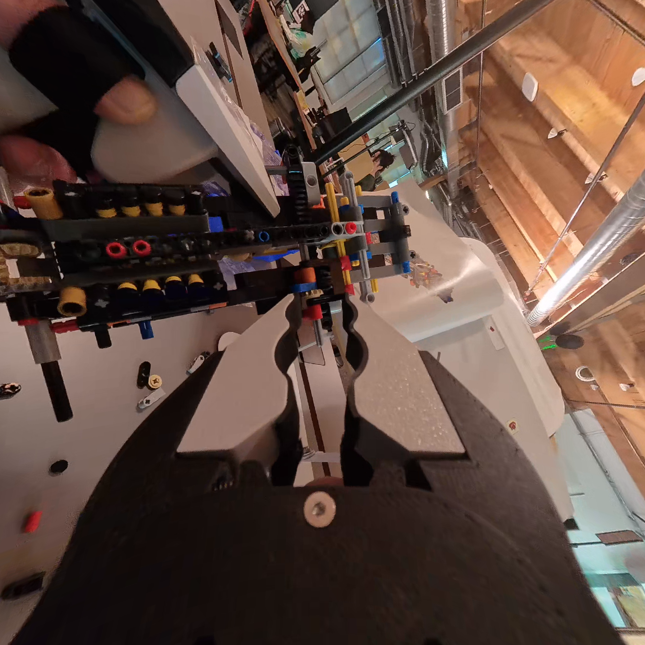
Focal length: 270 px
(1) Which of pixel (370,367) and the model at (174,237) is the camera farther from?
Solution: The model at (174,237) is the more distant one.
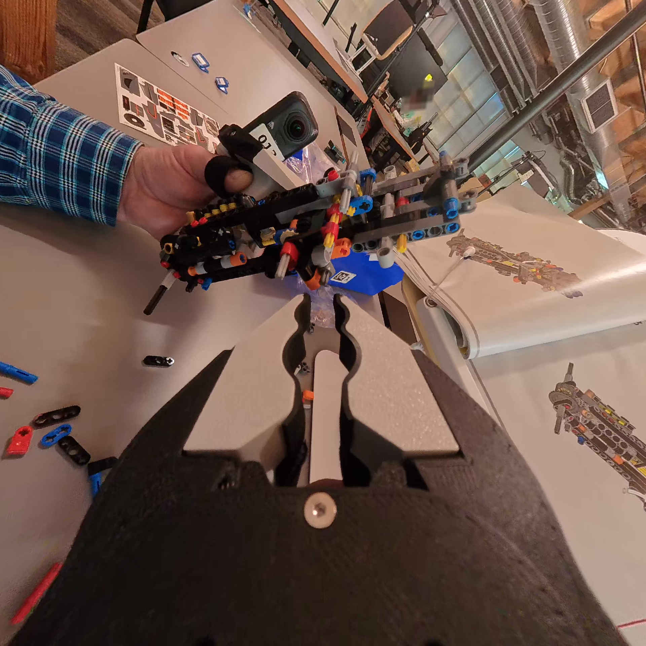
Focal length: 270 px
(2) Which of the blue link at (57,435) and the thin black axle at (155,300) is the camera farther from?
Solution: The thin black axle is the more distant one.
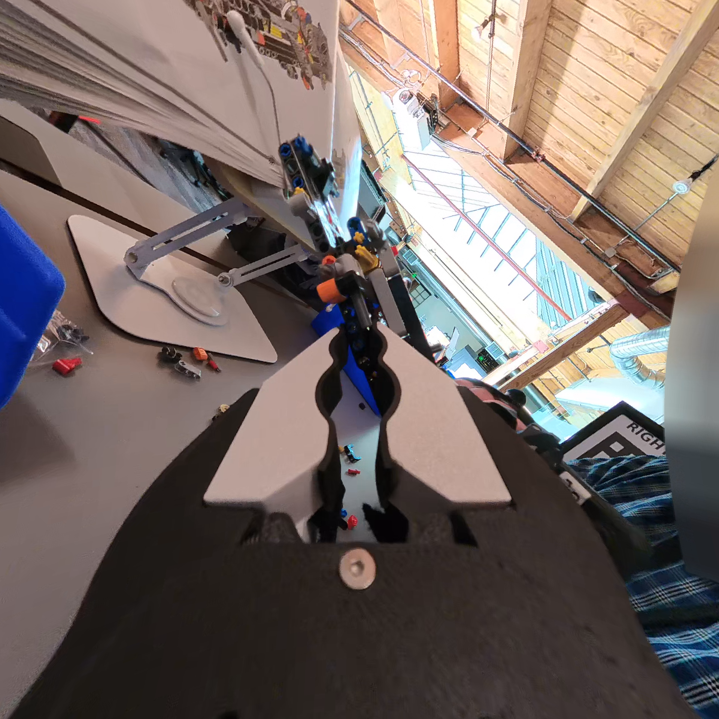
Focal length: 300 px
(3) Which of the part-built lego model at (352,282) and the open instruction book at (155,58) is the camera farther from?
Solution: The open instruction book is the more distant one.
